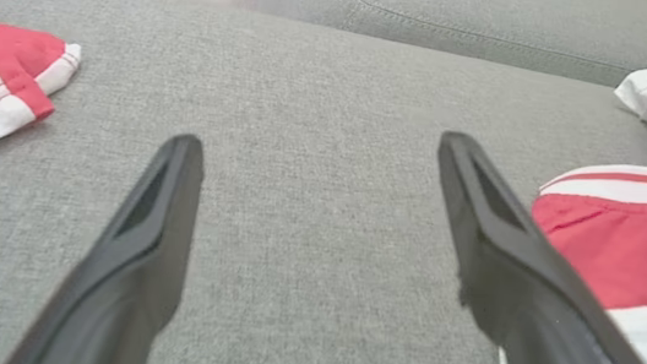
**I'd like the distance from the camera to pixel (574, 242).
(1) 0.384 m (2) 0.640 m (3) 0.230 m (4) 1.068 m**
3

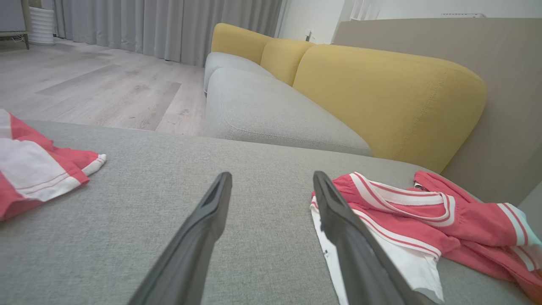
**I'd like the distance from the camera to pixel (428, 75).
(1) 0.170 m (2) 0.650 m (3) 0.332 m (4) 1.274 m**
2

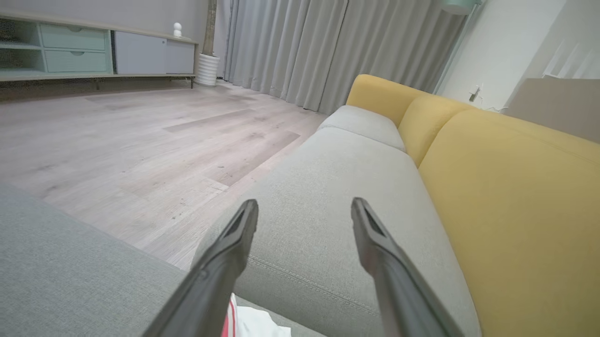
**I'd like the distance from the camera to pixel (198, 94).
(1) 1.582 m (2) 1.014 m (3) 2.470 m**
3

